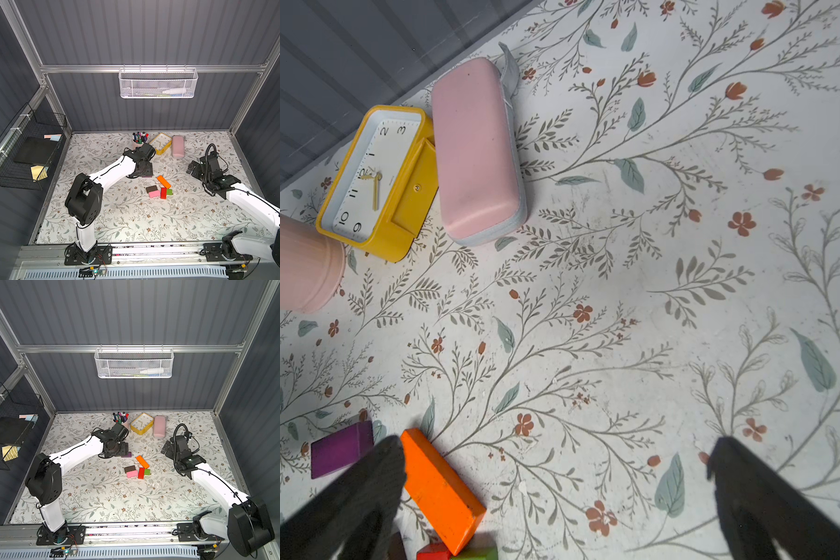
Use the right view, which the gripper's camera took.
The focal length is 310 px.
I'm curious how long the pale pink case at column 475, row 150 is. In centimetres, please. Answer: About 17.0 cm.
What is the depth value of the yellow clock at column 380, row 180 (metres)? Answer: About 0.328 m.
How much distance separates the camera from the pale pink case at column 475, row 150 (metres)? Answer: About 0.272 m.
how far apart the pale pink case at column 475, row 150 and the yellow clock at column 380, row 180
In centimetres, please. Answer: About 12.8 cm.
